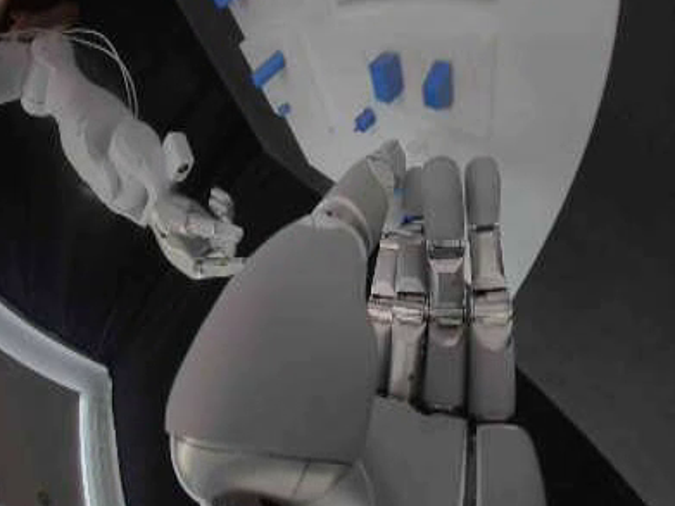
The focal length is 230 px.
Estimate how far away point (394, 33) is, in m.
0.109
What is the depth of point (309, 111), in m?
0.269
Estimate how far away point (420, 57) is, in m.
0.107
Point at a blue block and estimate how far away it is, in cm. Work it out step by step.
Pixel: (385, 71)
Edge pixels: (382, 54), (391, 100)
Size in the image = √((391 - 382)² + (100 - 54)²) = 47 px
Physical size ≈ 2.3 cm
Distance from the camera = focal length · physical size / size in the image = 230 · 2.3 / 47 = 11.3 cm
